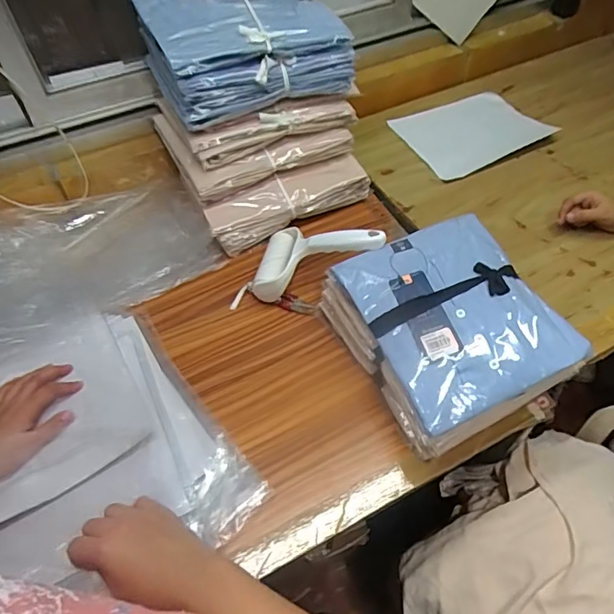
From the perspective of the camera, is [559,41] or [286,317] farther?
[559,41]

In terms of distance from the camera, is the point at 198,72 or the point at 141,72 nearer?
the point at 198,72

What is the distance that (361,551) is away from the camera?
132.5 cm

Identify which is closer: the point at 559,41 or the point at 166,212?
the point at 166,212

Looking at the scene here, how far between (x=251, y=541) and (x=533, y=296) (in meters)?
0.43

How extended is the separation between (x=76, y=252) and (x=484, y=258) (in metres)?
0.58

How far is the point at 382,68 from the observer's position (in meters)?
0.99

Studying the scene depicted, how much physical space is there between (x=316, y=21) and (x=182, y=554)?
68.9cm

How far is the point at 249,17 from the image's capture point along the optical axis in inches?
27.09

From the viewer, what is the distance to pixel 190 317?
726 millimetres

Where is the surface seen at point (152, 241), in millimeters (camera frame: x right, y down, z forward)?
(-226, -97, 755)

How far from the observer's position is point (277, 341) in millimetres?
703

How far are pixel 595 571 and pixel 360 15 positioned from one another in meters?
0.97

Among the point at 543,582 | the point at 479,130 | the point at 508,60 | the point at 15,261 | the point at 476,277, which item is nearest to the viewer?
the point at 476,277

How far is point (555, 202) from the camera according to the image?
82.8cm

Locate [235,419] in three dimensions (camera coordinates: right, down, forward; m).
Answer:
(-0.088, 0.140, 0.632)

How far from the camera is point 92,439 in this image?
1.983 feet

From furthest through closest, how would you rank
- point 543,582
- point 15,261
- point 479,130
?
1. point 479,130
2. point 15,261
3. point 543,582

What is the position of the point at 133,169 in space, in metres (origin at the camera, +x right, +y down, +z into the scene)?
(-0.293, -0.234, 0.872)

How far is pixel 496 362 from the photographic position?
0.54 meters

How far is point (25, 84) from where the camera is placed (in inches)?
29.94

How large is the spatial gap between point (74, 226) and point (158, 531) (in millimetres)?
520

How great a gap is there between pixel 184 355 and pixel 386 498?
0.32 meters
